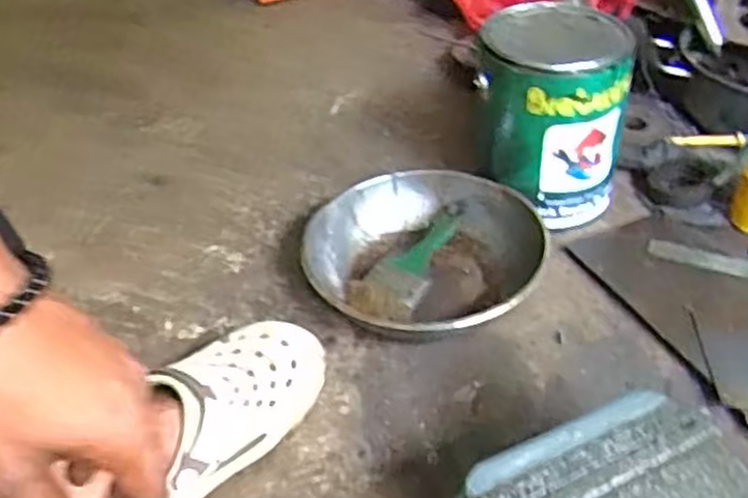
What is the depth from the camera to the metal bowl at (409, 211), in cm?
78.5
